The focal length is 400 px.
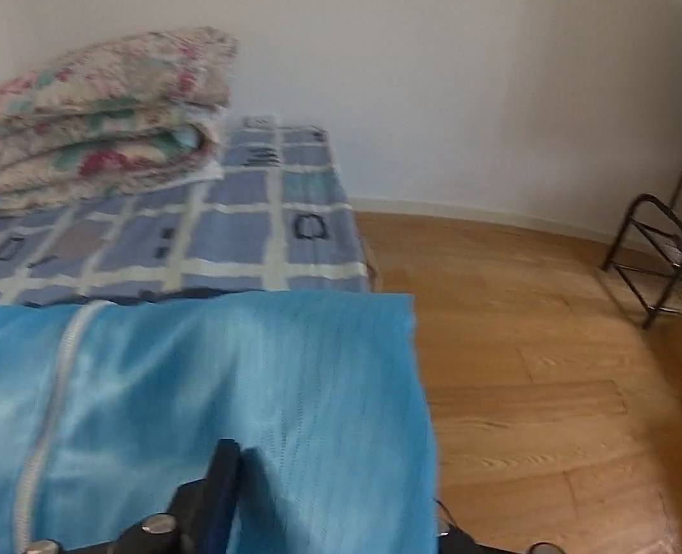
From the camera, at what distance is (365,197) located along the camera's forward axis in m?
1.413

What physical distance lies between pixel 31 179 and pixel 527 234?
5.175 feet

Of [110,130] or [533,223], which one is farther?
[533,223]

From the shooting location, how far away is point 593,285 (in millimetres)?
1241

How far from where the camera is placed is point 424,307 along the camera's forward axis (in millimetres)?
1008

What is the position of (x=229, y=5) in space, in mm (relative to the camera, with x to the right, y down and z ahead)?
(-291, -831, 943)

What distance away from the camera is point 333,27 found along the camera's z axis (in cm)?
103.9

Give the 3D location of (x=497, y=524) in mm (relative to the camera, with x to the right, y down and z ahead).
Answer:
(306, 437, 582)

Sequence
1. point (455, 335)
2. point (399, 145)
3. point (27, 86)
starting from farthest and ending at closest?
point (399, 145)
point (455, 335)
point (27, 86)

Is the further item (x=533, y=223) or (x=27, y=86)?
(x=533, y=223)

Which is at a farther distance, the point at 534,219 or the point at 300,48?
the point at 534,219

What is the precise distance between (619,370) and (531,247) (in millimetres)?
574

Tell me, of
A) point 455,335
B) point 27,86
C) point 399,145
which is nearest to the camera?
point 27,86

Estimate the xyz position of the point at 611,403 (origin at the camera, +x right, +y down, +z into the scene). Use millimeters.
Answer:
(734, 292, 833)

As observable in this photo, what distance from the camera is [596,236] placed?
1566 millimetres

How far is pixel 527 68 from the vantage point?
1.144 metres

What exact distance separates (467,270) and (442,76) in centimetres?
64.7

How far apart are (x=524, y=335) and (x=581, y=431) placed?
0.308 m

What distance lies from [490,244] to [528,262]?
0.488 feet

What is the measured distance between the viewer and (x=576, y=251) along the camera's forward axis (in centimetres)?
140.6

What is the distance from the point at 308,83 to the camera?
1141mm

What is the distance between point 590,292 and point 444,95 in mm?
827

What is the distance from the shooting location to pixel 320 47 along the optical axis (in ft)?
3.523
